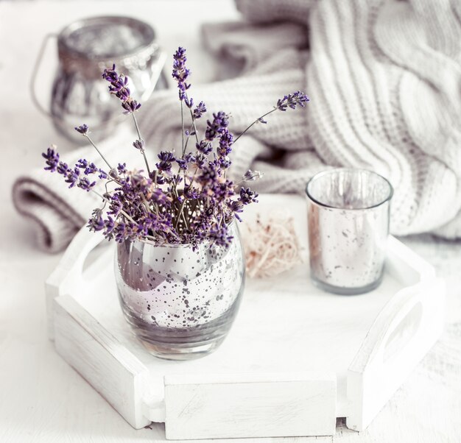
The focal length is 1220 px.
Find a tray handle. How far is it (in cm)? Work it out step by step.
Position in the image: (395, 338)
Opposite edges: (355, 430), (428, 265)
Span in the image = √((428 − 355)² + (430 − 265)²) = 180 px
Physical span ≈ 12.5 cm
Distance = focal length × physical span / span in the image = 1220 × 12.5 / 180 = 84.7 cm
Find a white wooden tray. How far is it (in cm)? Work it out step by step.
Position in the image: (261, 348)
Opposite edges: (58, 348), (438, 336)
Span in the image = √((438 − 58)² + (348 − 336)²) = 380 px
Physical span ≈ 26.5 cm
Distance = focal length × physical span / span in the image = 1220 × 26.5 / 380 = 85.1 cm
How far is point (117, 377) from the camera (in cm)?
82.8
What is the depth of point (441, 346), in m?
0.905
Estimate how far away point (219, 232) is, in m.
0.773
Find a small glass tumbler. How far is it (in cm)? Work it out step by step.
Position in the image: (348, 229)
Opposite edges: (345, 293), (350, 168)
Span in the image = √((350 − 345)² + (293 − 168)²) = 125 px
Physical span ≈ 9.4 cm
Distance = focal length × physical span / span in the image = 1220 × 9.4 / 125 = 91.7 cm
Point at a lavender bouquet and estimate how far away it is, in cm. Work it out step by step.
Position in the image: (172, 179)
Opposite edges: (68, 186), (307, 100)
Span in the image = √((307 − 68)² + (186 − 100)²) = 254 px
Physical span ≈ 16.3 cm
Distance = focal length × physical span / span in the image = 1220 × 16.3 / 254 = 78.3 cm
